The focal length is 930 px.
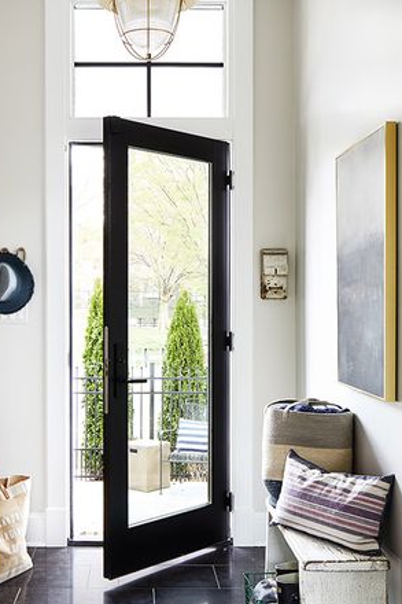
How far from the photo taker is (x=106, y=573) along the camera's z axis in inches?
169

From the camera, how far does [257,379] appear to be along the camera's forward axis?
197 inches

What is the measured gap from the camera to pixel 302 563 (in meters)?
3.05

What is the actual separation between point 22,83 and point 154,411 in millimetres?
1865

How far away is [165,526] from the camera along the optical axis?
4.56 metres

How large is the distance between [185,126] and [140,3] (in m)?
1.44

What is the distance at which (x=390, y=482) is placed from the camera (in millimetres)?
3193

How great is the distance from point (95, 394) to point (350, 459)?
5.76 ft

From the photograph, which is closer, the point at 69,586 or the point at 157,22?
the point at 157,22

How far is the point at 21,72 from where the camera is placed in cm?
485

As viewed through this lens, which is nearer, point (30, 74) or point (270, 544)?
point (270, 544)

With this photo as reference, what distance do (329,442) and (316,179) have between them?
51.4 inches

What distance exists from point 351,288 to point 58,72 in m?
2.17

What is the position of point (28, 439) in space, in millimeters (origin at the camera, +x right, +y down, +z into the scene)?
(-912, 724, 4933)

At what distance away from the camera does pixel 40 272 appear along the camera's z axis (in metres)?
4.89

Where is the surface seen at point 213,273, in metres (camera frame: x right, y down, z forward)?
(0.06, -0.14, 4.72)

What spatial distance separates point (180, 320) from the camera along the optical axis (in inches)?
182

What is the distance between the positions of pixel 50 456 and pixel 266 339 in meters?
1.29

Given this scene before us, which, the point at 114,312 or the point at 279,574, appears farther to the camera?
the point at 114,312

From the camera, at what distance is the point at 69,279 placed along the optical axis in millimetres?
4947

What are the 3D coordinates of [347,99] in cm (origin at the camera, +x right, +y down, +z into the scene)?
(59, -81, 371)
